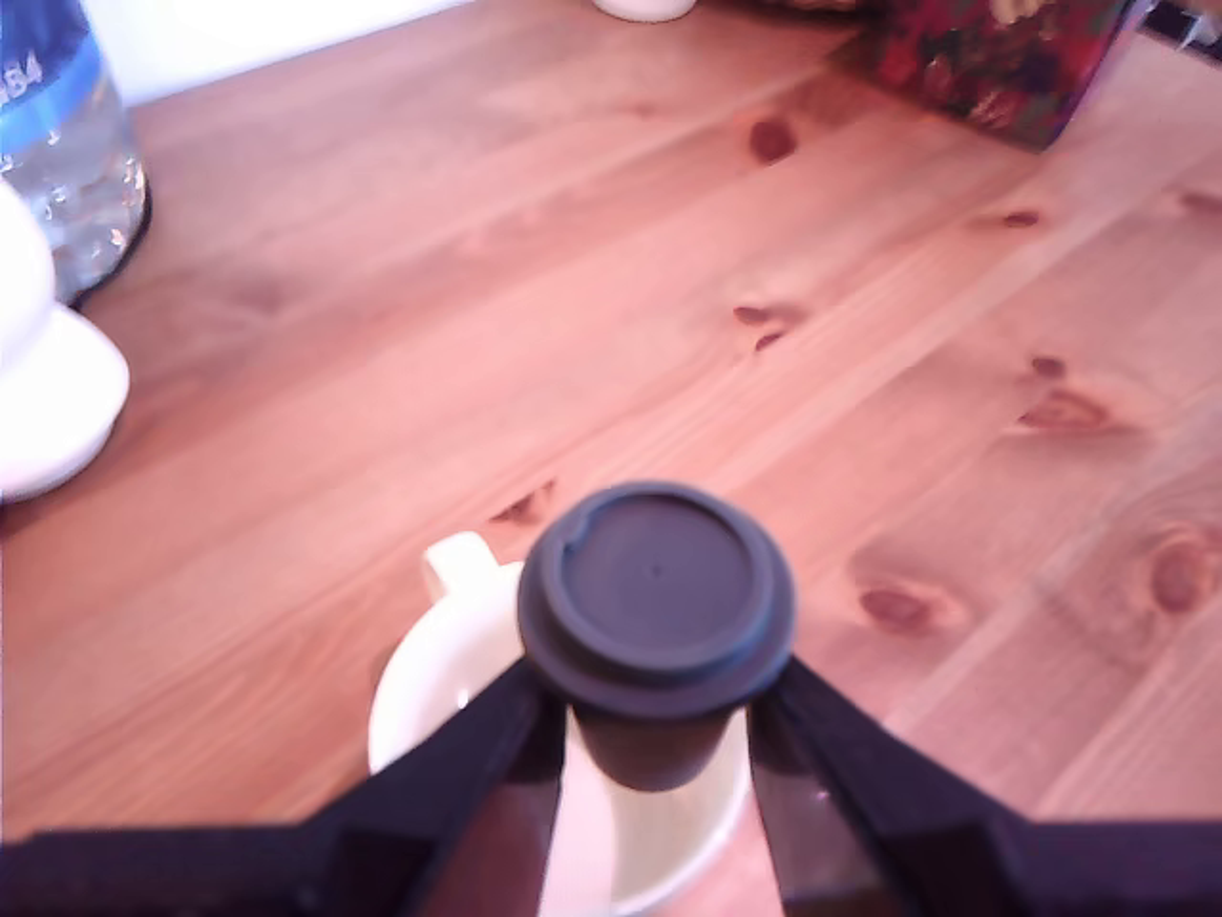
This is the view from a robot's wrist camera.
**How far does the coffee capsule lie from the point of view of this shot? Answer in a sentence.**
The coffee capsule appears at a camera distance of 4.2 inches.

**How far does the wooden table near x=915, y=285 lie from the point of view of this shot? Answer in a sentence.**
The wooden table appears at a camera distance of 15.9 inches.

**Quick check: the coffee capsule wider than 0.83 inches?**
yes

